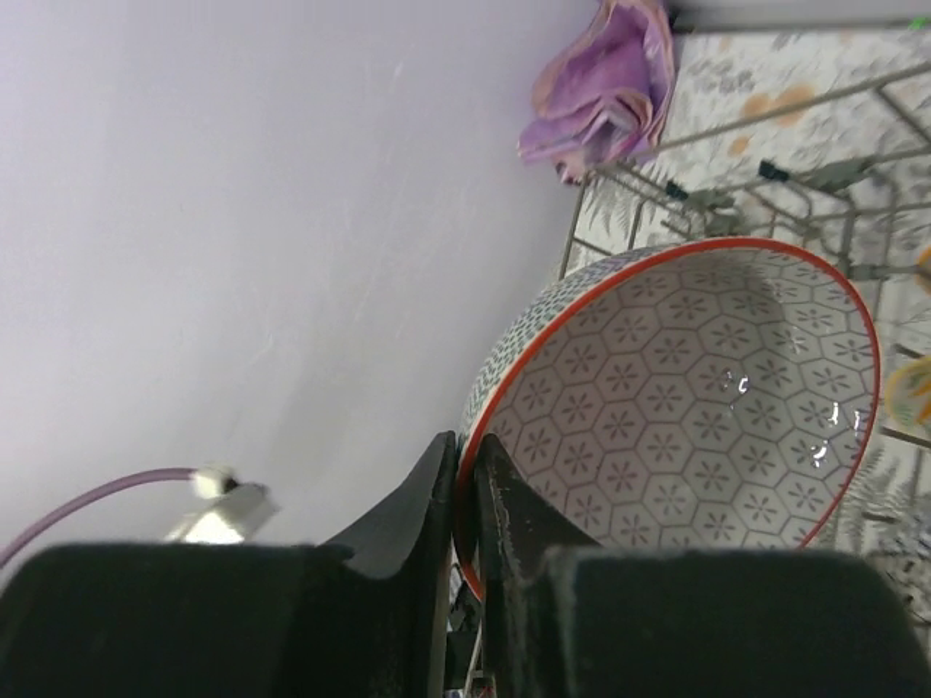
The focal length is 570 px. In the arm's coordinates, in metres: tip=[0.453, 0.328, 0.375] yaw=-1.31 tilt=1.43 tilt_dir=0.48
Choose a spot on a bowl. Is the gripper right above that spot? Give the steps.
Bowl: at (680, 393)
Spot straight below the gripper: (568, 448)
Offset right in the picture ≈ 0.020 m
Offset up in the picture ≈ 0.017 m
Picture right, in the arm's axes = (cos(yaw), sin(yaw)) = (cos(-1.31), sin(-1.31)) = (0.258, -0.966)
Picture up, in the arm's axes = (-sin(yaw), cos(yaw)) = (0.966, 0.258)
Move = offset right × picture right + offset up × picture up = 0.020 × (0.258, -0.966) + 0.017 × (0.966, 0.258) = (0.022, -0.015) m
Target = tip + move = (0.453, 0.328) + (0.022, -0.015) = (0.475, 0.313) m
Length of the move = √(0.022² + (-0.015)²) = 0.027 m
Lined up (within 0.02 m)? 0.027 ≥ 0.02, so no
